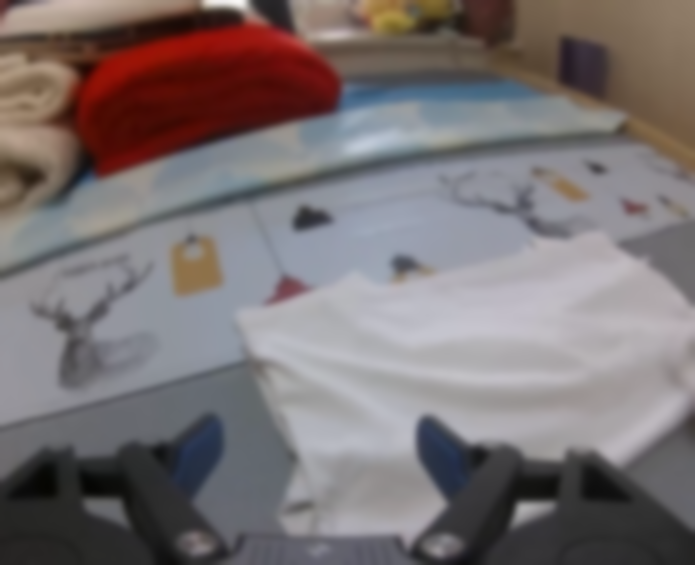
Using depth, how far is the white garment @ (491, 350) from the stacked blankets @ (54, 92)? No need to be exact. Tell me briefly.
Around 93 cm.
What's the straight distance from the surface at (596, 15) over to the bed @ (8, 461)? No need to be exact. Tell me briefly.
Around 205 cm.
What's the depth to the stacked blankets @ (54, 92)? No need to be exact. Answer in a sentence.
It's 65 cm away.
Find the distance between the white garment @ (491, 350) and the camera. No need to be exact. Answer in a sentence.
I'd say 34 cm.
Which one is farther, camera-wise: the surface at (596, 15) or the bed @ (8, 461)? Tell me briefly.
Looks like the surface at (596, 15).
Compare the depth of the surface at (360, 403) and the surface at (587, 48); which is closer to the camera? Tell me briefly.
Closer: the surface at (360, 403)
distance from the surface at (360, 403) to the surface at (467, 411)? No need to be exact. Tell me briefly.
Close to 8 cm.
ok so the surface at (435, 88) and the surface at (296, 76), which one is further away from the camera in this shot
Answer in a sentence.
The surface at (435, 88) is farther.
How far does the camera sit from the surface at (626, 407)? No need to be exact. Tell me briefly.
Close to 30 cm.
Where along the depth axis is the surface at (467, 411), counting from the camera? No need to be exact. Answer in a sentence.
I'd estimate 30 cm.
